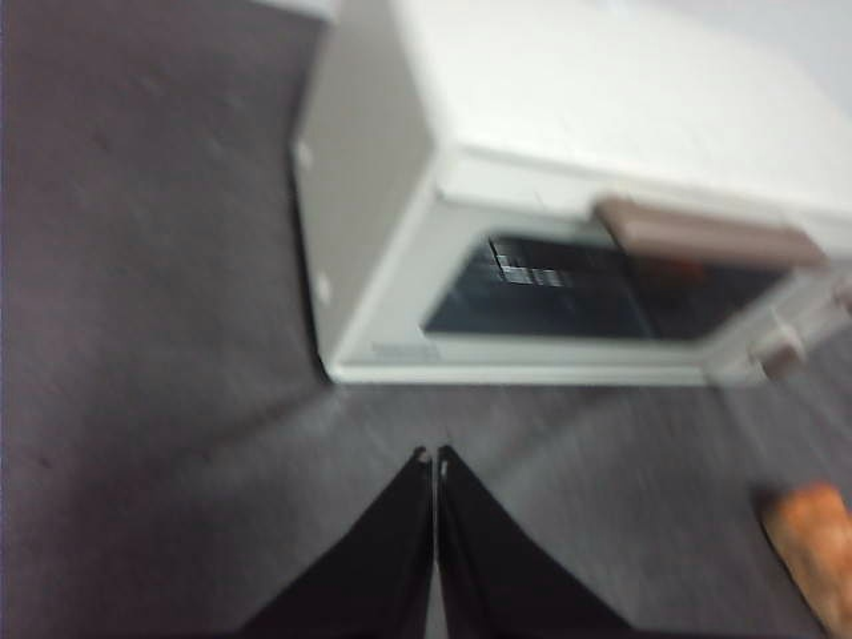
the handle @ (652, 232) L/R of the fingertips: Right.
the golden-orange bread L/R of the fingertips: Right.
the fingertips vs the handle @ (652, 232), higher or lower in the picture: Lower.
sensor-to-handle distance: 25.2 cm.
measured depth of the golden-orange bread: 41.5 cm.
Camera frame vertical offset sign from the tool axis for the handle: Up.
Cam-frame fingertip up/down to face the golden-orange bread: Down.
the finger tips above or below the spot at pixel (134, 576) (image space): Above.
